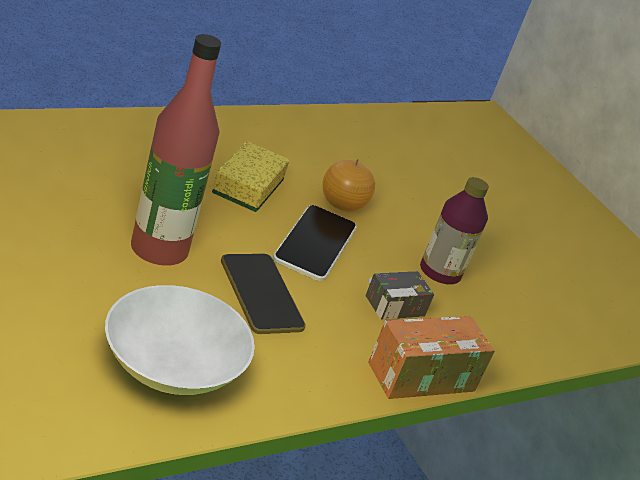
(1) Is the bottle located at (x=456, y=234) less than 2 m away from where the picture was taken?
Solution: yes
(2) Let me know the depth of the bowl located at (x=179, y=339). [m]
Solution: 1.25 m
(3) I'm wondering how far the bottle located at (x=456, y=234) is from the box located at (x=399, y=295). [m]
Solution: 0.13 m
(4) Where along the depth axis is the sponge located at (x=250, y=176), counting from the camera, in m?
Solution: 1.51 m
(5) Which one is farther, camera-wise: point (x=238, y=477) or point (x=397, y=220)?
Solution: point (x=238, y=477)
